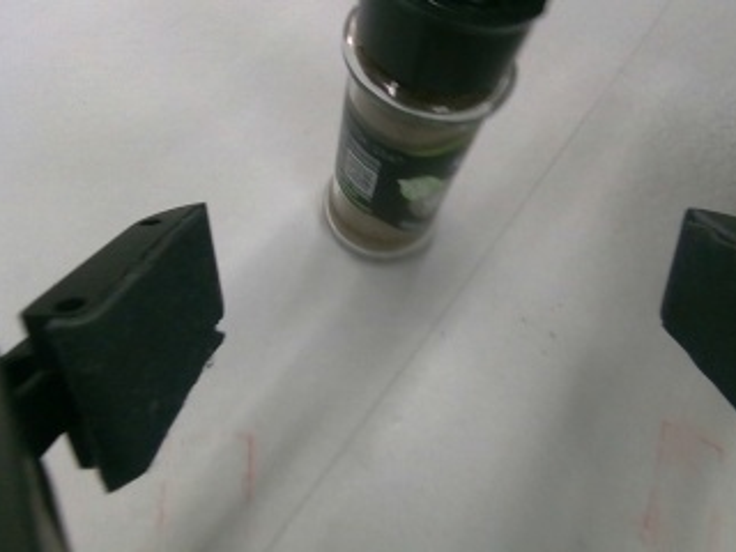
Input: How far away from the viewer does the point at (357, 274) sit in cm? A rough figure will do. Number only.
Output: 17
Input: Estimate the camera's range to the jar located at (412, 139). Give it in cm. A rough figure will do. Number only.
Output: 12
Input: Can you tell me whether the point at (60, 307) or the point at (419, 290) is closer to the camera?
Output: point at (60, 307)
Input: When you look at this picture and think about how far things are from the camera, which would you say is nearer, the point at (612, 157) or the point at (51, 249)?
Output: point at (51, 249)
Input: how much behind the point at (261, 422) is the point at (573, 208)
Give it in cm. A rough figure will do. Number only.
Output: 5
